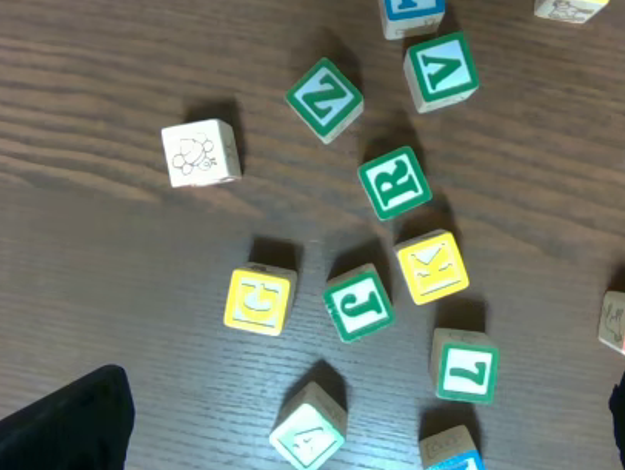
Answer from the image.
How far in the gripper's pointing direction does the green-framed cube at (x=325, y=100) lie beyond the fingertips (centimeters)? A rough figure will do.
18 centimeters
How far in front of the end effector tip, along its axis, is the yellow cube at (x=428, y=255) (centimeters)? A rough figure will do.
15 centimeters
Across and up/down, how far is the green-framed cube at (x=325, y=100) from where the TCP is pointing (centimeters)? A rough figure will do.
left 2 centimeters / up 1 centimeter
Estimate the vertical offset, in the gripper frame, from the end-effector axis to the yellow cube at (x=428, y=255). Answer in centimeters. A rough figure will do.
down 6 centimeters
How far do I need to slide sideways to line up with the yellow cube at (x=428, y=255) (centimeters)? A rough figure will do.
right 3 centimeters
